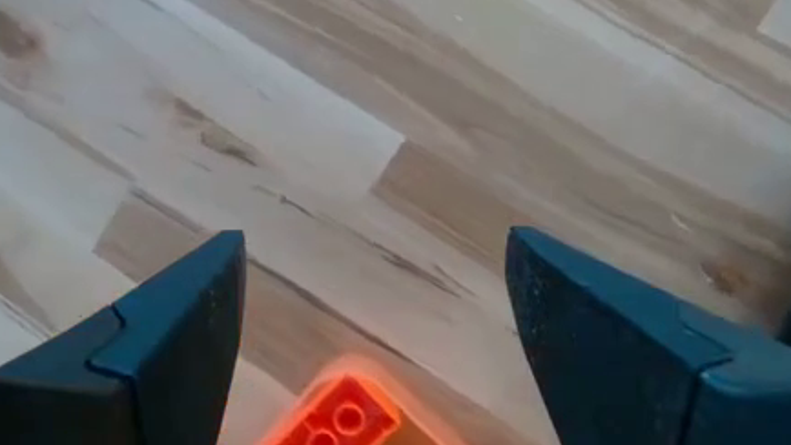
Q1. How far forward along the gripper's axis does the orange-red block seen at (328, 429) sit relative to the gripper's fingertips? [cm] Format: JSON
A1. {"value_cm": 9.1}

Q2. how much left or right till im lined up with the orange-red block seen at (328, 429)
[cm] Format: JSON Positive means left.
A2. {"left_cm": 0.9}

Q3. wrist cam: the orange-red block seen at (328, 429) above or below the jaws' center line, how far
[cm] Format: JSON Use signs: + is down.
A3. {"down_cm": 13.6}

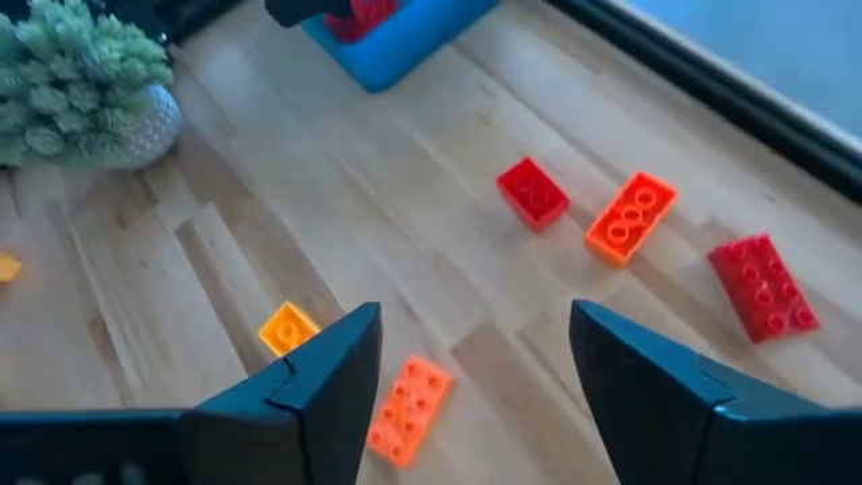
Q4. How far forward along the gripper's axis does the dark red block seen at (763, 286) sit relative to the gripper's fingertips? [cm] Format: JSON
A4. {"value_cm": 14.8}

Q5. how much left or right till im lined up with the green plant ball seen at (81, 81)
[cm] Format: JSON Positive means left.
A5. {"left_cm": 28.7}

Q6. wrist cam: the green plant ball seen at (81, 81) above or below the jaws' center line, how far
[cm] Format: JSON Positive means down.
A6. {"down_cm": -5.6}

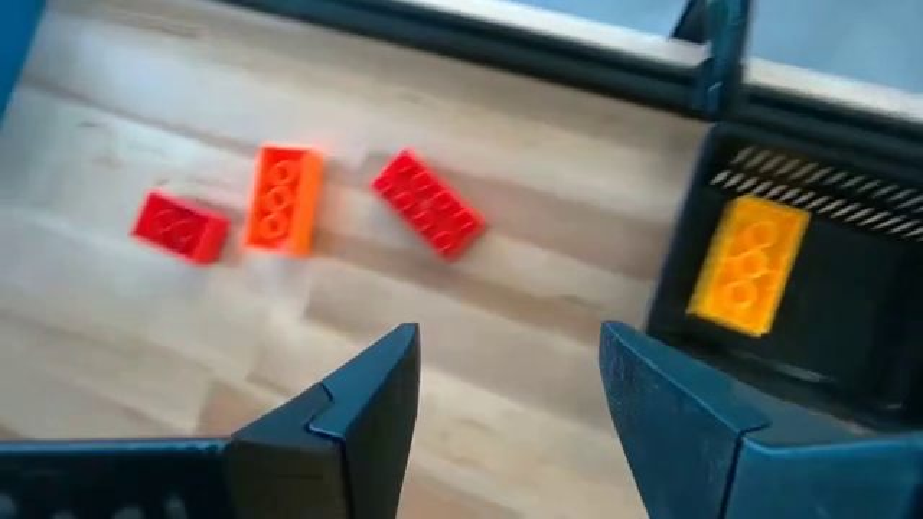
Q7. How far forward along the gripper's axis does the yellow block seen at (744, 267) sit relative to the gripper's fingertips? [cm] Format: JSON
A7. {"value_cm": 12.9}

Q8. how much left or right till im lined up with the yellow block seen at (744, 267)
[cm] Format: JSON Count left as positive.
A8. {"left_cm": -13.1}

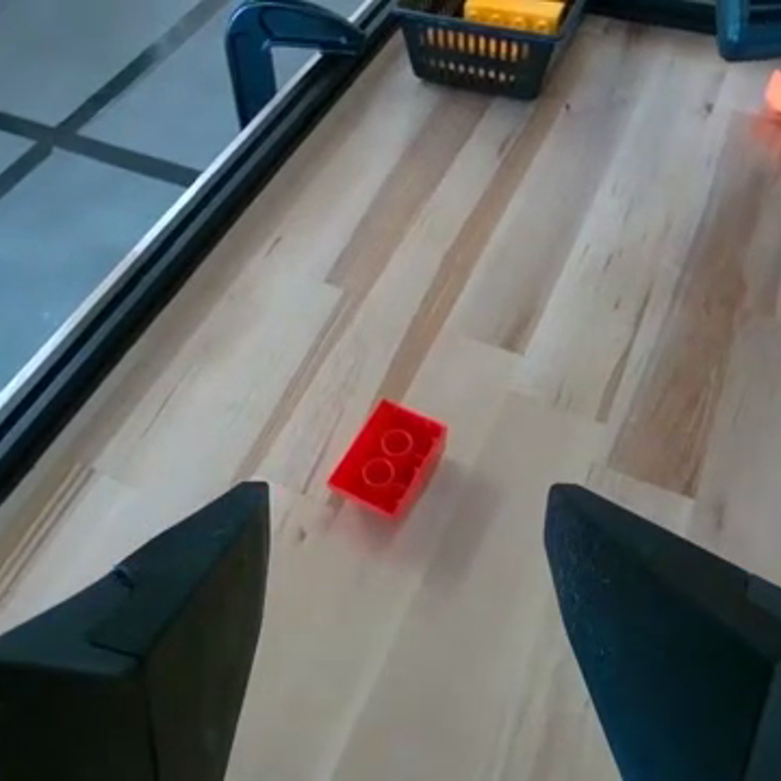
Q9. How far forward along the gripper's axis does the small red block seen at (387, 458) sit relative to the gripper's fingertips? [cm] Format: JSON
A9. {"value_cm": 17.0}

